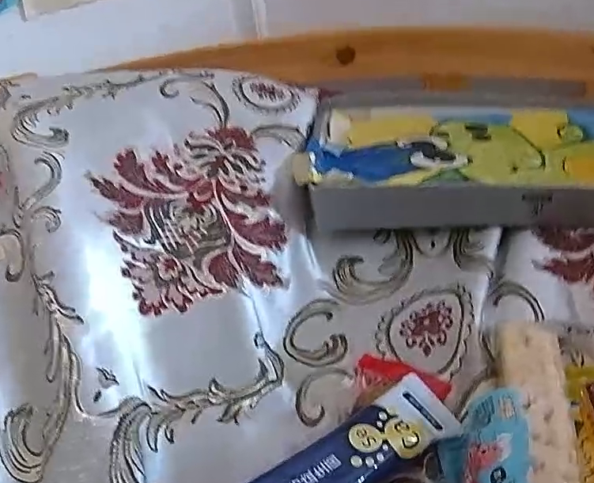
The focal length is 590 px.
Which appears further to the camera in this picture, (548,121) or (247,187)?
(548,121)

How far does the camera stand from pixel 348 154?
1.867 ft

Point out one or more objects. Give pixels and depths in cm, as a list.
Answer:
- pale rice bar [535,420]: 26.8 cm
- grey tray [511,211]: 41.5 cm
- red wrapper [392,377]: 33.4 cm
- light blue pouch [491,464]: 24.1 cm

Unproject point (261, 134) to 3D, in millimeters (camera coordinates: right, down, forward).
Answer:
(-29, -94, 506)

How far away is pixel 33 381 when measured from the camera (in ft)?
1.018

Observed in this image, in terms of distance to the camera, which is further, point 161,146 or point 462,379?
point 161,146

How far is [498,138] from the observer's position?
0.588 metres

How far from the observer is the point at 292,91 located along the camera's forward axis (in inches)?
23.18

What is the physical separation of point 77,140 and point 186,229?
0.129 metres

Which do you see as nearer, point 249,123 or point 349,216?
point 349,216

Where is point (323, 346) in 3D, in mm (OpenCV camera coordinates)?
(18, 67, 372)

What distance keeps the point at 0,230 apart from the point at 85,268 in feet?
0.351

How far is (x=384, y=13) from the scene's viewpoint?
668 millimetres

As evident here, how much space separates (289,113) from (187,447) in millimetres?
342

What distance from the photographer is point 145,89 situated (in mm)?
513

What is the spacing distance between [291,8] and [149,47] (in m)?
0.184

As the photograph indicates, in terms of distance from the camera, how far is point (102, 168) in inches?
17.38

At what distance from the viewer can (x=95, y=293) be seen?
0.340 meters
